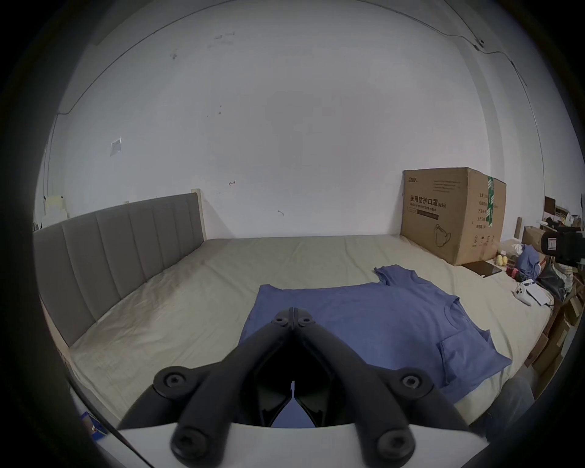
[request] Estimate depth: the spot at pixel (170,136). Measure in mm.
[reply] 995
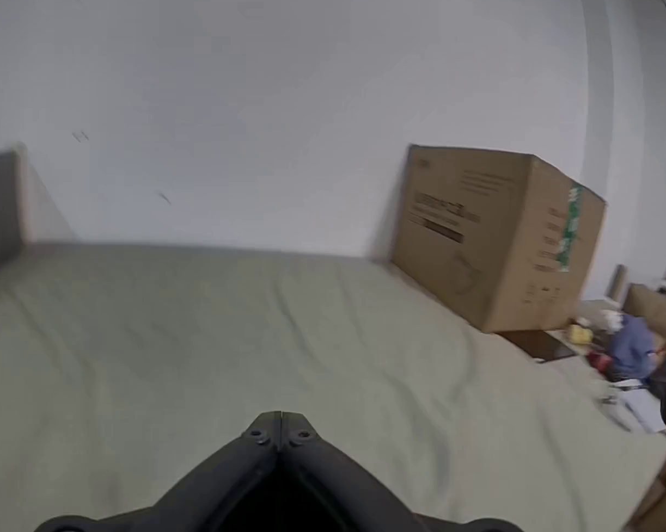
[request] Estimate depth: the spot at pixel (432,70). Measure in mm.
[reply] 1100
